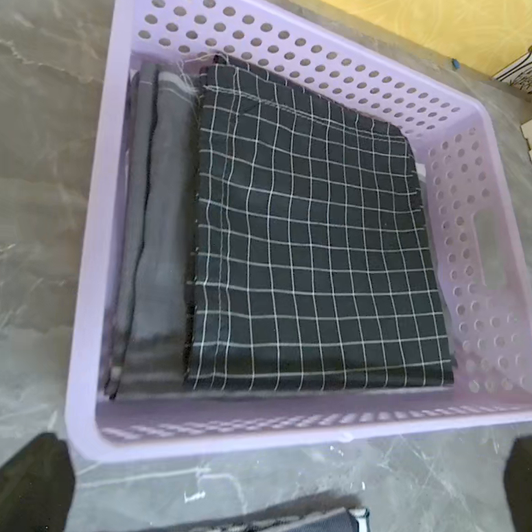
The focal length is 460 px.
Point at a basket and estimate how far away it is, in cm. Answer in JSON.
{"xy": [184, 16], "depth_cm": 31.2}
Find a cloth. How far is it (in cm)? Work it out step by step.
Position in the image: (316, 285)
Edges: (318, 389), (330, 102)
Size in pixels = √((330 - 318)² + (389 - 102)²) = 287 px
True size ≈ 20.4 cm
Depth = focal length × true size / size in pixels = 460 × 20.4 / 287 = 32.7 cm
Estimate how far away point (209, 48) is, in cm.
33.9
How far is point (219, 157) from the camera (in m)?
0.301
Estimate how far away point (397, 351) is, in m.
0.330
